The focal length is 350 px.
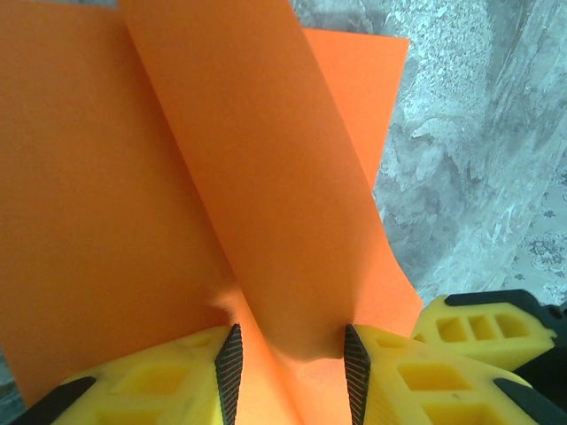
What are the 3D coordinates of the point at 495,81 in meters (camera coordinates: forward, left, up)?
(0.170, -0.103, 0.065)

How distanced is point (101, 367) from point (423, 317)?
0.116m

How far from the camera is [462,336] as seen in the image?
0.433 feet

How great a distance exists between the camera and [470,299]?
0.469ft

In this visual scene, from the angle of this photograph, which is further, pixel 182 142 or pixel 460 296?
pixel 460 296

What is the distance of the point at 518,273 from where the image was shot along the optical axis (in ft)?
1.898

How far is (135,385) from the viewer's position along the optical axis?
0.063m

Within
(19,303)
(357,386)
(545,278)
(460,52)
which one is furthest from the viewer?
(545,278)

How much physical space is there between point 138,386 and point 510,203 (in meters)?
0.358

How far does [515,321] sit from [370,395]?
0.100 meters

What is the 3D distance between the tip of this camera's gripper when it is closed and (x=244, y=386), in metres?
0.025

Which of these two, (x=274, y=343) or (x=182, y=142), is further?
(x=274, y=343)

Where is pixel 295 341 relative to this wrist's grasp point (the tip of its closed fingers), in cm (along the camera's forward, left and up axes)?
(0.1, -0.1, 0.0)

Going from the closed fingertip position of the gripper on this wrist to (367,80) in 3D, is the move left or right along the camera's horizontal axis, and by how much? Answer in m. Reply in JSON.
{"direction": "right", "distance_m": 0.020}

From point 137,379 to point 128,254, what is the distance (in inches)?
0.94

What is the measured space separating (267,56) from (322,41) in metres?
0.022

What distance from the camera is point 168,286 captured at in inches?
2.84

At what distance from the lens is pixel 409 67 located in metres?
0.108

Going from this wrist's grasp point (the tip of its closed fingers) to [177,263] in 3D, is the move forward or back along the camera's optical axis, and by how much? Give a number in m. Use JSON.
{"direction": "back", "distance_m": 0.021}

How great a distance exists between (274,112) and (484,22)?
119 mm

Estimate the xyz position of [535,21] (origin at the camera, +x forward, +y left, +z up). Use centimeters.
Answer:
(17.7, -12.8, 9.9)

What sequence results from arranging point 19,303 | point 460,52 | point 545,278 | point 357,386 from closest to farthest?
point 19,303 → point 357,386 → point 460,52 → point 545,278

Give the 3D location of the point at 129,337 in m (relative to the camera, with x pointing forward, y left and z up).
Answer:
(0.070, 0.032, -0.025)

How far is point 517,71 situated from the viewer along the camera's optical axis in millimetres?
188

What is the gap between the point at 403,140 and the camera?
12.4 cm

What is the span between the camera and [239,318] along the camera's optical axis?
0.292 ft

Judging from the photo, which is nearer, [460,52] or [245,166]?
[245,166]
